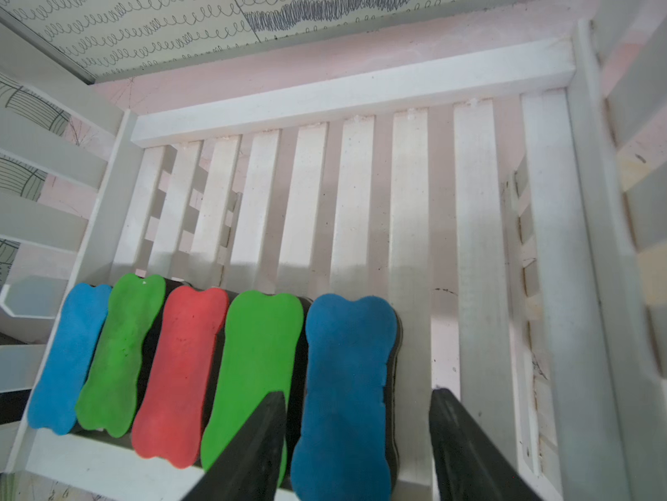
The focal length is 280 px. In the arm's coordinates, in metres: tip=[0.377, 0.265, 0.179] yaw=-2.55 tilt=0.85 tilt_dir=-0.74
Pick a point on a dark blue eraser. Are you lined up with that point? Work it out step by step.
Dark blue eraser: at (349, 347)
Going straight down, the gripper lands at: (362, 401)
Offset right in the picture: about -0.005 m
Offset up in the picture: about 0.018 m
Picture right, in the arm's axes = (cos(yaw), sin(yaw)) = (cos(-2.55), sin(-2.55)) = (-0.830, -0.558)
Picture up, in the arm's axes = (-sin(yaw), cos(yaw)) = (0.558, -0.830)
Move = offset right * picture right + offset up * picture up = -0.005 * (-0.830, -0.558) + 0.018 * (0.558, -0.830) = (0.014, -0.012) m
Target = tip + move = (0.377, 0.265) + (0.014, -0.012) = (0.391, 0.253) m
Distance to move = sqrt(0.014^2 + (-0.012)^2) = 0.018 m
Lined up (within 0.02 m)? 0.018 < 0.02, so yes
